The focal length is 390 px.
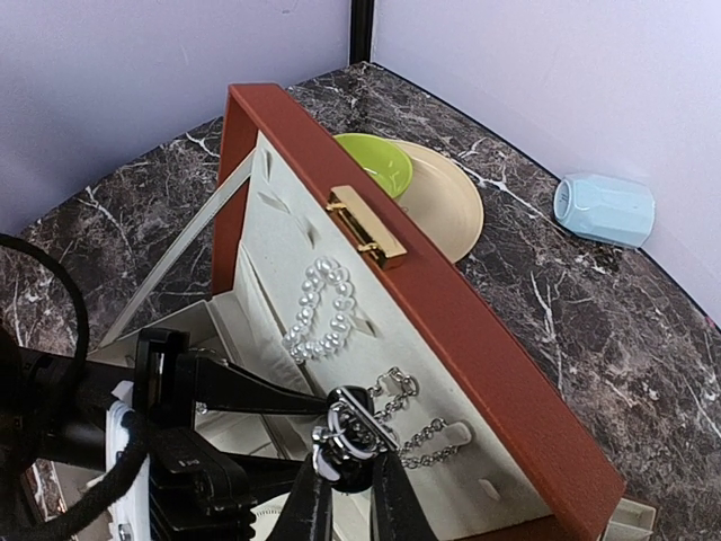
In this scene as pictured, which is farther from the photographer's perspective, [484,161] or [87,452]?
[484,161]

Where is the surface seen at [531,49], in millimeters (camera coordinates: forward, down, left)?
(415, -294, -240)

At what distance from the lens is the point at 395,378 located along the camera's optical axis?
0.140 meters

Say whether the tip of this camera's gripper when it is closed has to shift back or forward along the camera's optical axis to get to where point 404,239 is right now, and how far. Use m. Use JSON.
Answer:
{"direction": "forward", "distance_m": 0.033}

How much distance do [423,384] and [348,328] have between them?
43 mm

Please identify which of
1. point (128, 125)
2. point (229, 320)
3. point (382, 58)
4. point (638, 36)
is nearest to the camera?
point (229, 320)

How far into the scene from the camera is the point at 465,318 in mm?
112

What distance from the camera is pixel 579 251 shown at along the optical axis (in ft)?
1.321

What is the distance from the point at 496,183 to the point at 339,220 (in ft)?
1.293

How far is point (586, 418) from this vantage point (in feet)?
0.968

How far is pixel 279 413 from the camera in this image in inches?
7.10

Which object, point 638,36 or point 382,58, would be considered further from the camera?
point 382,58

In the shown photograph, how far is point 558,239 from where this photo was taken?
0.411 metres

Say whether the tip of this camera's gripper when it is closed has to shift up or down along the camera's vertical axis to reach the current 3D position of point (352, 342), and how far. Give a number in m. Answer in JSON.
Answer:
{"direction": "up", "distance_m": 0.022}

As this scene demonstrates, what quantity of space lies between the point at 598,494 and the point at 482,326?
63 mm

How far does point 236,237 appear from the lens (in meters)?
0.241

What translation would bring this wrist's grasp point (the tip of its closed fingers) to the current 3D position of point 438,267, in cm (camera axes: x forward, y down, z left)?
(2.9, -5.3, -2.8)

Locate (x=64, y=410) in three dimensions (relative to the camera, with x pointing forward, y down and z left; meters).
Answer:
(0.133, 0.062, 0.128)

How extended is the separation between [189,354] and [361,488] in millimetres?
115

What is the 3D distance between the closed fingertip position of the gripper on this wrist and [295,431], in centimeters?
14.5

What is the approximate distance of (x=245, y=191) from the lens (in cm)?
21.2

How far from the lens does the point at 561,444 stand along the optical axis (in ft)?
0.297

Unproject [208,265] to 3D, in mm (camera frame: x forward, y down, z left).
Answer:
(373, -6, 143)

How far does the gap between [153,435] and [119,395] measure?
1.53 inches

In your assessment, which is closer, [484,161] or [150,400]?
[150,400]

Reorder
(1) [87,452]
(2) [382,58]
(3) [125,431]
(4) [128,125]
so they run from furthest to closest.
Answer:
(2) [382,58]
(4) [128,125]
(1) [87,452]
(3) [125,431]

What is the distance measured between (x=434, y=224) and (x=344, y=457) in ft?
1.131
